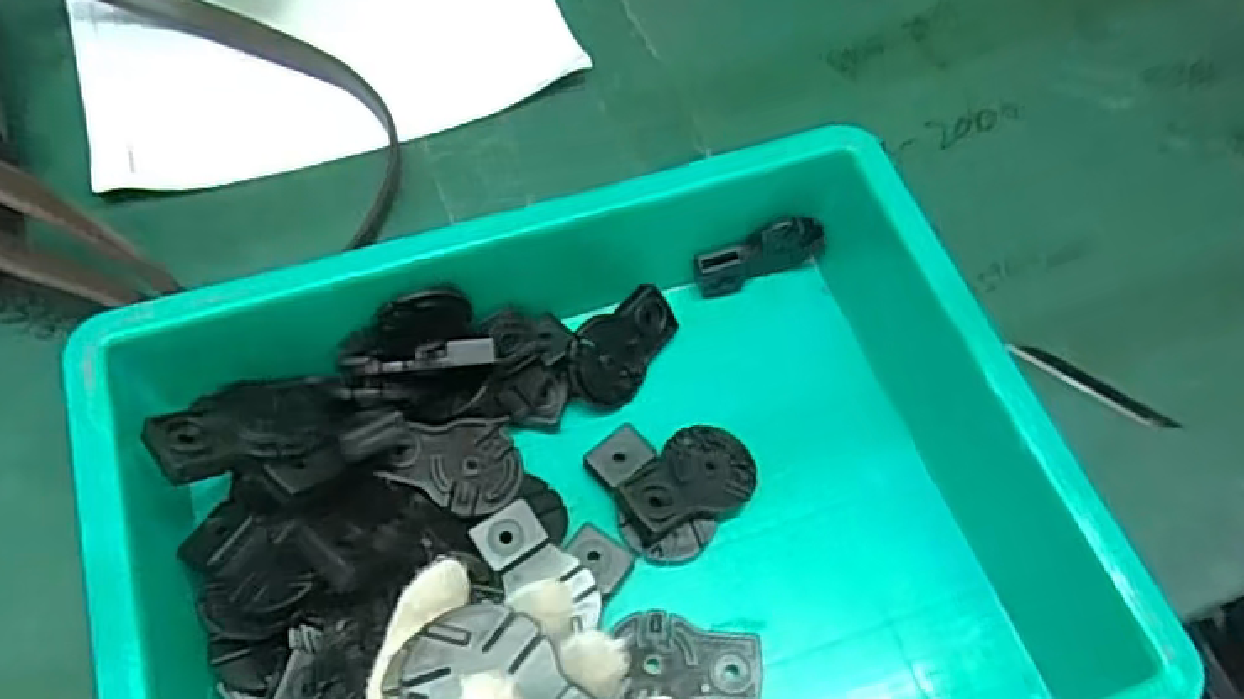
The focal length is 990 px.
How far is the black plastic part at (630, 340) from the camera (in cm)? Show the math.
Edge pixels: (657, 287), (580, 398)
Physical size ≈ 6.3 cm
Size in pixels = √((657 − 580)² + (398 − 287)²) = 135 px
Distance = focal length × physical size / size in pixels = 990 × 6.3 / 135 = 46.2 cm
